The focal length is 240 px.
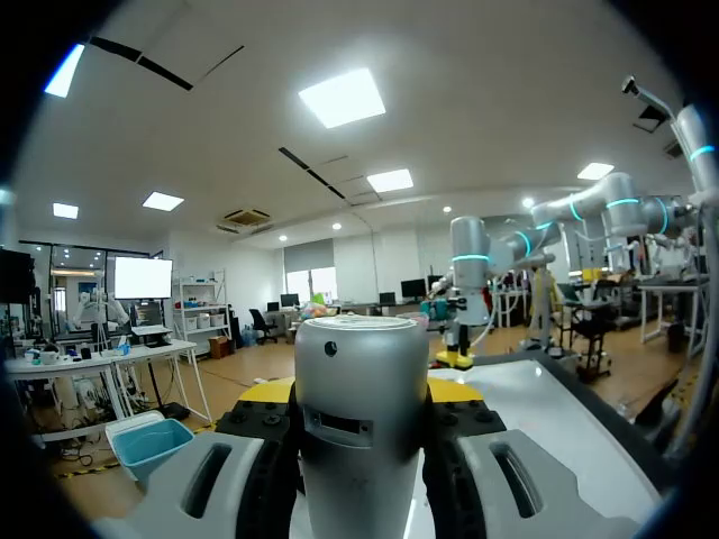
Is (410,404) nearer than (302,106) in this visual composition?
Yes

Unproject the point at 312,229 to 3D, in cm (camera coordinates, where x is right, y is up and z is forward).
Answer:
(-112.3, 104.3, 496.3)

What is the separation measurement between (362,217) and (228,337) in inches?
145.03

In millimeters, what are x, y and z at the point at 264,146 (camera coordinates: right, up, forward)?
(-1061, 1390, 2071)

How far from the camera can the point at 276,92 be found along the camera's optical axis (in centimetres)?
137.2

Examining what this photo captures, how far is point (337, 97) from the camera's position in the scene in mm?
1496

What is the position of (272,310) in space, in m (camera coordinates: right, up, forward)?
(-2.331, -0.816, 5.637)

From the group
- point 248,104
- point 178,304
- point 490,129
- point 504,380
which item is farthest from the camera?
point 178,304

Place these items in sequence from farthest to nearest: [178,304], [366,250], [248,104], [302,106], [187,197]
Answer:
[366,250] → [178,304] → [187,197] → [302,106] → [248,104]

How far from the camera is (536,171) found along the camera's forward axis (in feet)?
9.052

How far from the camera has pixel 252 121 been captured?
163.9 cm

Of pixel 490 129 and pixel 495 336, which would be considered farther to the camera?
pixel 495 336

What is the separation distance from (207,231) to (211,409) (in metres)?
3.848

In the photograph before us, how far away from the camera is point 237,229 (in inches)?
173.92

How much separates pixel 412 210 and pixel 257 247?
154.23 inches

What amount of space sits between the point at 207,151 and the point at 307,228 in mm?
3081

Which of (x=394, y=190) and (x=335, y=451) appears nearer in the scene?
(x=335, y=451)

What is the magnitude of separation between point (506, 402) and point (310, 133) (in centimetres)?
251.0

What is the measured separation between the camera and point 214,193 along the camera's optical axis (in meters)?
2.761

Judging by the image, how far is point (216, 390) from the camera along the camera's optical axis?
2.195 metres

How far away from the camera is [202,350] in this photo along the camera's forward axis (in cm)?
357.1

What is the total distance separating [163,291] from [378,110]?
2.511 meters

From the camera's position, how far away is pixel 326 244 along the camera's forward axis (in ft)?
18.606
